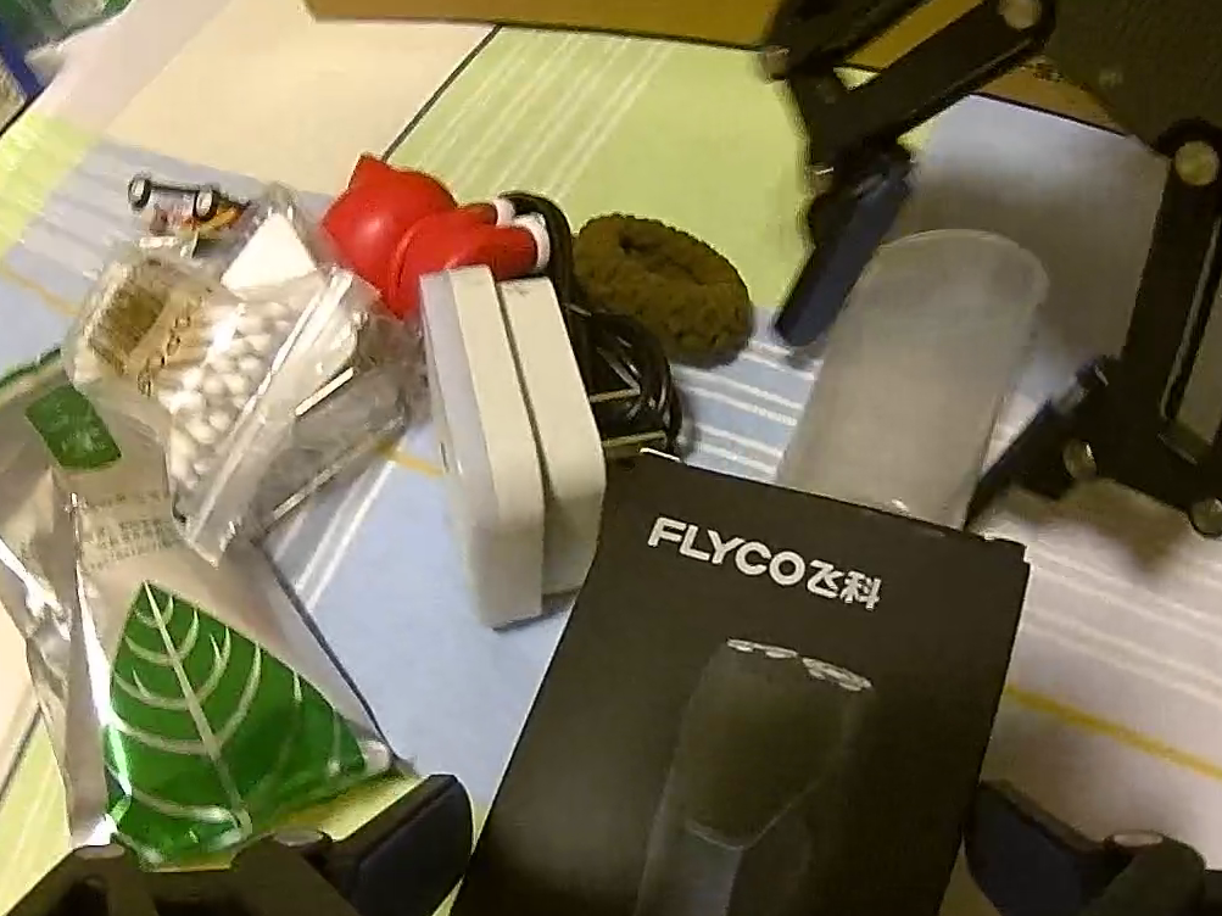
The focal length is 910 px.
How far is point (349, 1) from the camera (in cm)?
30.5
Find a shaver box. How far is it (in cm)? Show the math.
Pixel: (721, 836)
Edge pixels: (528, 720), (954, 856)
Apparent span = sqrt((954 - 528)^2 + (856 - 720)^2) = 447 px
Real span ≈ 7.3 cm
Depth = focal length * real span / apparent span = 910 * 7.3 / 447 = 14.9 cm
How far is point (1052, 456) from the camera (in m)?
0.171
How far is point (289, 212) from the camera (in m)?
0.213
